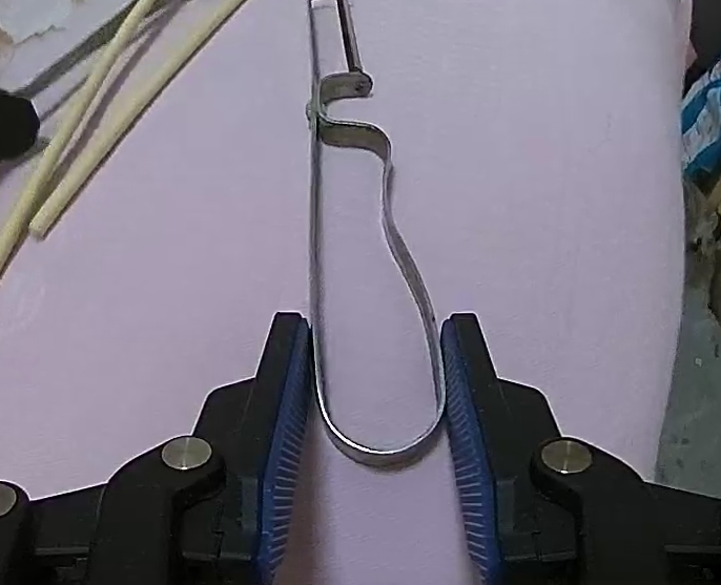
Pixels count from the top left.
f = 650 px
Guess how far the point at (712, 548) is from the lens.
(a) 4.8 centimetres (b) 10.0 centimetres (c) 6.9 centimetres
(c) 6.9 centimetres
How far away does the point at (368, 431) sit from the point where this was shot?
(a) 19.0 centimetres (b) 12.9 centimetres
(b) 12.9 centimetres
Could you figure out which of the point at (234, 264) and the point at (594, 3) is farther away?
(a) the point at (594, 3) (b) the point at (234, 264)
(a) the point at (594, 3)
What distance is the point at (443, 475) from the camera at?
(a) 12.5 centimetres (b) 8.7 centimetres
(a) 12.5 centimetres
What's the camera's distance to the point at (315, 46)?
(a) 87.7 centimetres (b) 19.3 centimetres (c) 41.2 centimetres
(b) 19.3 centimetres
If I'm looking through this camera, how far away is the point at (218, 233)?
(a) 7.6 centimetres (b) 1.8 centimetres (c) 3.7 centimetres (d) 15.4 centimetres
(d) 15.4 centimetres
